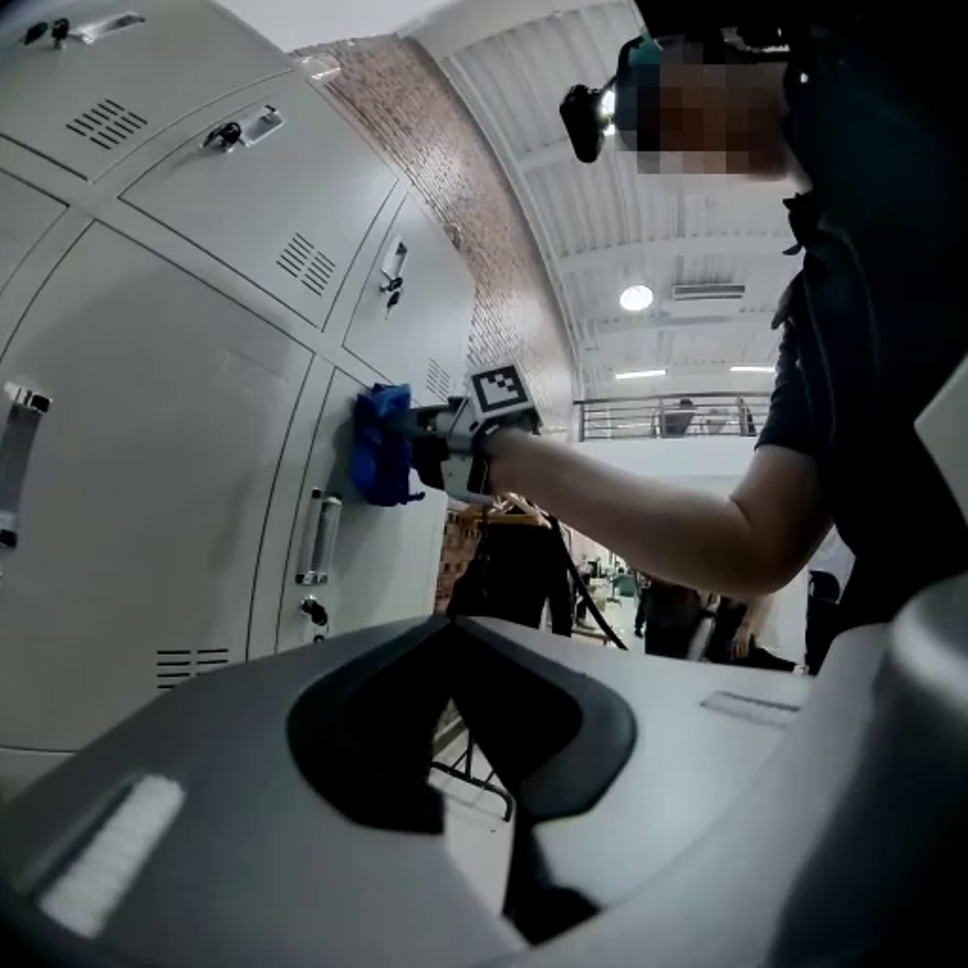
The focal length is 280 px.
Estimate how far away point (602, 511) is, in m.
0.269
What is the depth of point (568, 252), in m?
3.443
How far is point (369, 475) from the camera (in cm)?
34.1
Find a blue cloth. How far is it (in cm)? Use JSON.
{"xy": [380, 462], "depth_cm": 34.9}
